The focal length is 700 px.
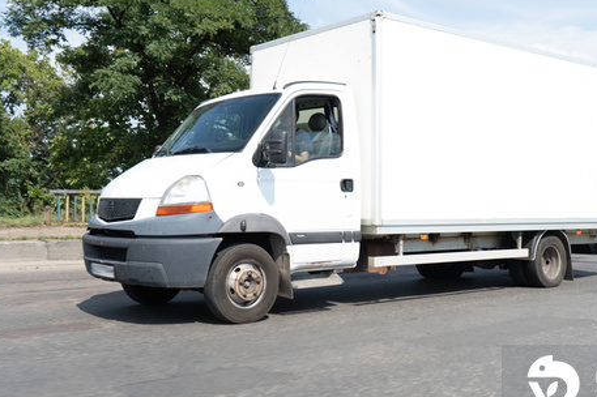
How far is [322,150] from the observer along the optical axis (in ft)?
25.0

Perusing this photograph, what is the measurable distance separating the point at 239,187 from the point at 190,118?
1726 millimetres

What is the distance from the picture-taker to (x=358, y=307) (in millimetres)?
8394

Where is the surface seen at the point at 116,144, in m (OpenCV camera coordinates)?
(-7.57, -2.26, 29.21)

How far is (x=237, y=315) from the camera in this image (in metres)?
6.89

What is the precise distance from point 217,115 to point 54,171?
108 feet

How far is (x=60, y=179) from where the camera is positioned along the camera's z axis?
39.0 meters

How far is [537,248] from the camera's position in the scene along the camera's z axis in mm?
10103

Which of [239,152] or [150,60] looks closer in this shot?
[239,152]

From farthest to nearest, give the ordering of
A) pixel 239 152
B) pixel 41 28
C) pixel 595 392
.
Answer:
1. pixel 41 28
2. pixel 239 152
3. pixel 595 392

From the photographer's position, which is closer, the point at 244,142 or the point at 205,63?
the point at 244,142

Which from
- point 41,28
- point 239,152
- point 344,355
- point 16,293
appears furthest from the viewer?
point 41,28

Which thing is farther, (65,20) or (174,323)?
(65,20)

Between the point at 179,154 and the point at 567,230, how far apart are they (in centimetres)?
632

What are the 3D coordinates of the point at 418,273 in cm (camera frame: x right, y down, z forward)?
(215, 134, 1260)

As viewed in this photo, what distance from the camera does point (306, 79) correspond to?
8.69 meters

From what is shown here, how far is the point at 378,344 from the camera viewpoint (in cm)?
621

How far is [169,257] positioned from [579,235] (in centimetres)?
722

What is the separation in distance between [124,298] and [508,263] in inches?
217

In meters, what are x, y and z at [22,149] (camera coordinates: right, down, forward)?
(-12.61, -2.24, 32.04)

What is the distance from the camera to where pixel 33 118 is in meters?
44.0

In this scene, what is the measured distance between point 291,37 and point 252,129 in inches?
88.0

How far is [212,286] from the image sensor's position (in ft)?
21.9
